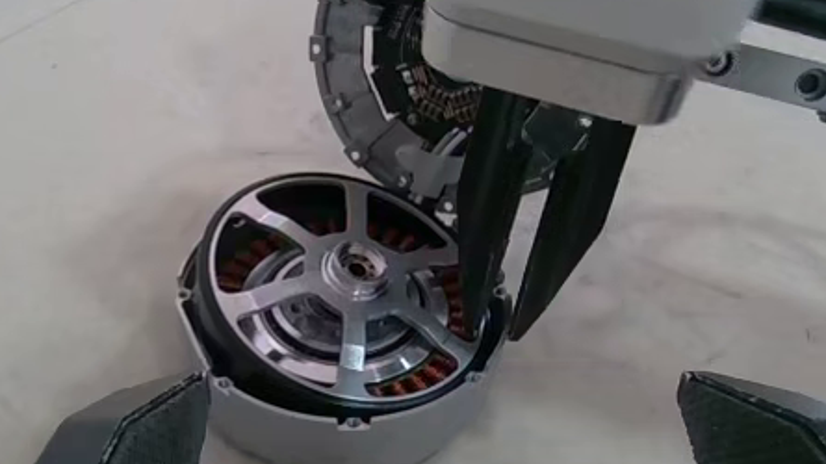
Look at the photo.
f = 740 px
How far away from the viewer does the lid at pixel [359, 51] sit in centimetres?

19.5

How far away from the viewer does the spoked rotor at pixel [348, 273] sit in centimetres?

19.8

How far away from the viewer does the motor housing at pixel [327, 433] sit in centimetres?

17.9

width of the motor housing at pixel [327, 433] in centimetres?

8.5

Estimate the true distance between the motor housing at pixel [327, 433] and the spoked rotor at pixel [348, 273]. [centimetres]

4.5

